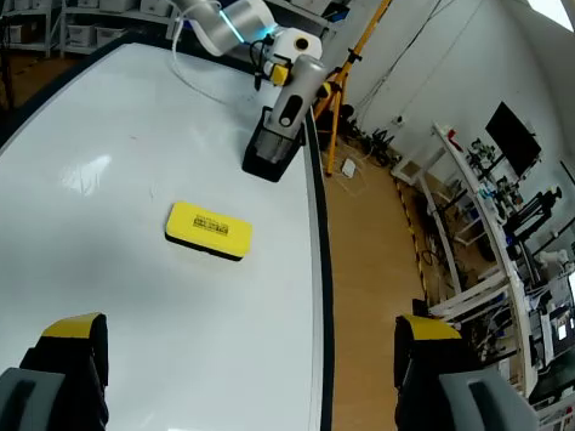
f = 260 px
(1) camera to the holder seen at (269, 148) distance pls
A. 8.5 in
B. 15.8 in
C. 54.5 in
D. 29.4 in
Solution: B
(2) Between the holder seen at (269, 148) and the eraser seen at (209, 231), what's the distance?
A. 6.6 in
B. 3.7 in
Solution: A
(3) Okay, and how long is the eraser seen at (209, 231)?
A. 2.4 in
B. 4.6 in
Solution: B
